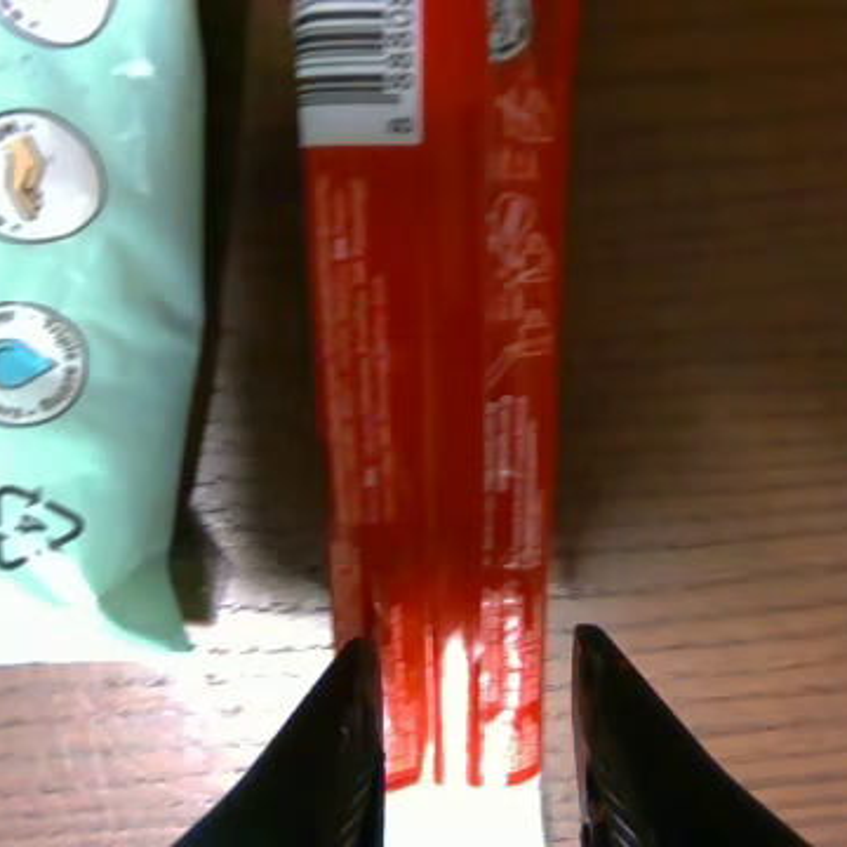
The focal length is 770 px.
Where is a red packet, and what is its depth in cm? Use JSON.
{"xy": [431, 74], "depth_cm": 7.4}
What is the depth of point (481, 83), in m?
0.075
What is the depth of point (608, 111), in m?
0.091
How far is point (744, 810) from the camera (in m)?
0.057
